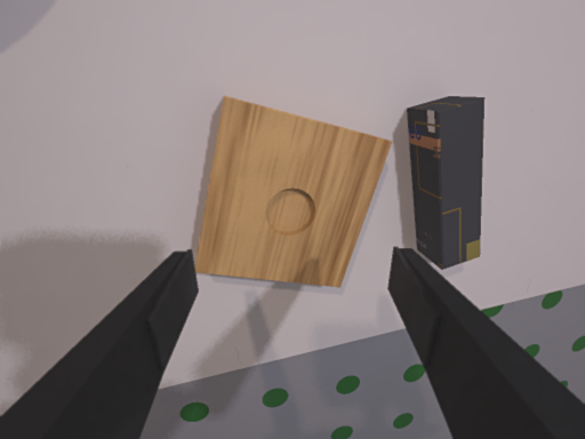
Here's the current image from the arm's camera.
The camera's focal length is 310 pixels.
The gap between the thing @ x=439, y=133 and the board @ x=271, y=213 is 0.7 in.
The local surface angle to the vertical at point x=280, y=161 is 90 deg.
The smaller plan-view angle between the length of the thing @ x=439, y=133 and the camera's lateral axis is 76 deg.
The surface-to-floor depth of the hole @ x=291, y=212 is 0.2 in.
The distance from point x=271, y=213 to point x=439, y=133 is 3.2 in.
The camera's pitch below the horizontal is 64 deg.
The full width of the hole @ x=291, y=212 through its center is 0.9 in.
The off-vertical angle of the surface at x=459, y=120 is 90 deg.
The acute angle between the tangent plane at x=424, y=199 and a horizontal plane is 90 deg.
